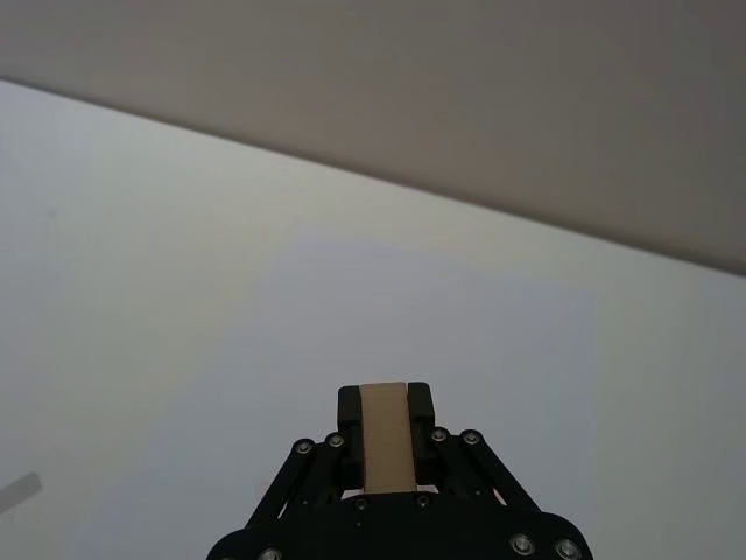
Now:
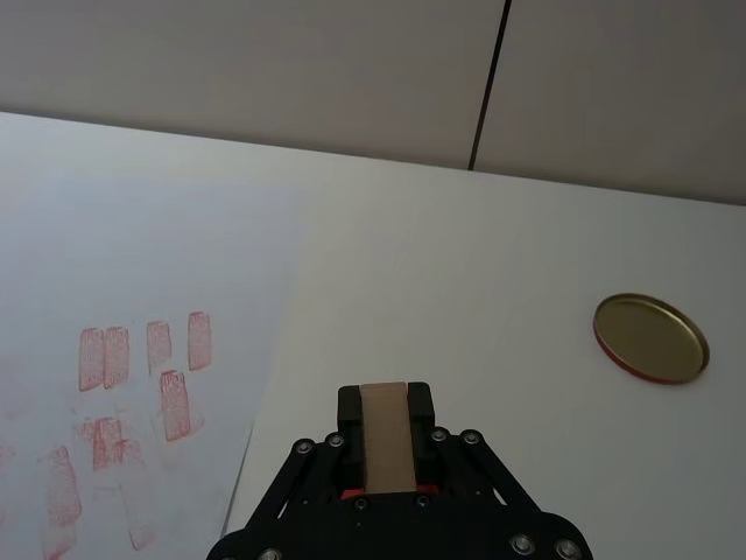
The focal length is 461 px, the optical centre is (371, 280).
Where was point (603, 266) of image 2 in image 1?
out of view
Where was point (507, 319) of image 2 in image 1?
out of view
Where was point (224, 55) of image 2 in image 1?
[508, 129]
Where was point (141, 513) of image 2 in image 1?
out of view
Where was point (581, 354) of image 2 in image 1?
out of view
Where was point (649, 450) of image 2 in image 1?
out of view
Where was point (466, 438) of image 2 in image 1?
on the gripper
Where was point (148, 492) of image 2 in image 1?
out of view
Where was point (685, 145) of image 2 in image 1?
out of view
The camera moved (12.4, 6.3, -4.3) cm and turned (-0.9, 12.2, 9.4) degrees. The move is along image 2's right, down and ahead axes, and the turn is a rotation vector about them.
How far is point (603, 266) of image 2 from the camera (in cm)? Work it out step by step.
Match in image 1: out of view, so can't triangulate
Estimated depth ≈ 32.1 cm
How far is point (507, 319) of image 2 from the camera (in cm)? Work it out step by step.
Match in image 1: out of view, so can't triangulate
Estimated depth ≈ 28.4 cm
